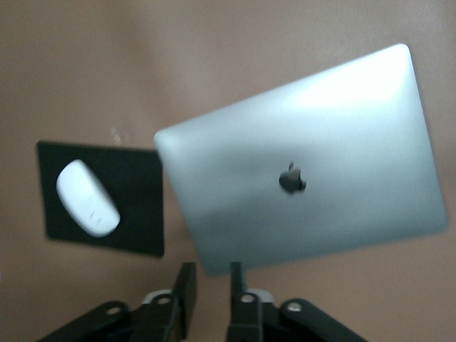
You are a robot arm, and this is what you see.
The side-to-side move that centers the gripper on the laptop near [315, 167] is 0.110 meters right.
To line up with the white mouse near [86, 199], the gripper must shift left.
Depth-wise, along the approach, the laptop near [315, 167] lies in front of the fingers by 0.164 meters.
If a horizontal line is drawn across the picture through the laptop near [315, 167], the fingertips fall below it.
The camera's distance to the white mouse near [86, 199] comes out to 0.386 meters.
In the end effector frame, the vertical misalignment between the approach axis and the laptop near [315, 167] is 0.056 meters up.
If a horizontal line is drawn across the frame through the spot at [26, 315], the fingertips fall above it.
